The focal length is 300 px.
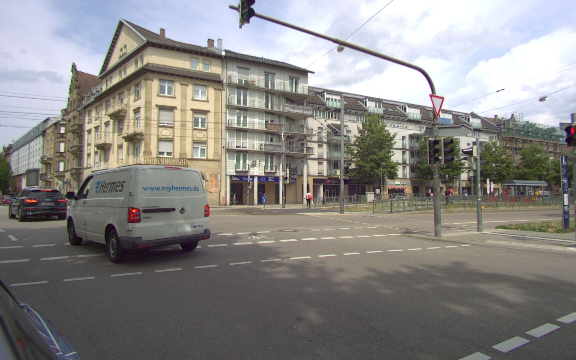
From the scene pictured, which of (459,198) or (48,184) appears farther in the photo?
(48,184)

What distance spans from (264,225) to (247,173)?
2545cm

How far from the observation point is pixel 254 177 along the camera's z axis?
3964 centimetres

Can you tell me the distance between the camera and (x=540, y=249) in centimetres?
809

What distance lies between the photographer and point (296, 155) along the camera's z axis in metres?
41.6

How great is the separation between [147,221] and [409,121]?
195 ft

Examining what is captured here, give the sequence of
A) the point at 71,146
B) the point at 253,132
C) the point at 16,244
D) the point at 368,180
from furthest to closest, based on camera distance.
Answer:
1. the point at 71,146
2. the point at 368,180
3. the point at 253,132
4. the point at 16,244

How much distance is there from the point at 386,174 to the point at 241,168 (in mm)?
20806

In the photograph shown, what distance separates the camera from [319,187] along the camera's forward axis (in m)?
48.5

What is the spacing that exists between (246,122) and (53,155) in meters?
48.0

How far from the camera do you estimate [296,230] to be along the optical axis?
12208 millimetres

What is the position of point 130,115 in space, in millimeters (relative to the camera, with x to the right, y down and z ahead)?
(-19307, -7812, 37623)

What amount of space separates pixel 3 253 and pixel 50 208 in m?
8.17

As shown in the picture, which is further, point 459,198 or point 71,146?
point 71,146

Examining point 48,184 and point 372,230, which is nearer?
point 372,230

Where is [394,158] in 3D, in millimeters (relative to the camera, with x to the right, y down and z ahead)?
(20546, -3662, 55253)

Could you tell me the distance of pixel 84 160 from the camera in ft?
161

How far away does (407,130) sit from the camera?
56965 mm

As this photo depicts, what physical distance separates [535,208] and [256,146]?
30526 mm

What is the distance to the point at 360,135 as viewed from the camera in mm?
52342

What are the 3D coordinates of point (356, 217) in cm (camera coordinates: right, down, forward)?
(480, 245, 1968)

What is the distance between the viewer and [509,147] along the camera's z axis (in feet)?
227

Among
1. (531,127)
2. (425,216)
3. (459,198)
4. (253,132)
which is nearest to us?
(425,216)
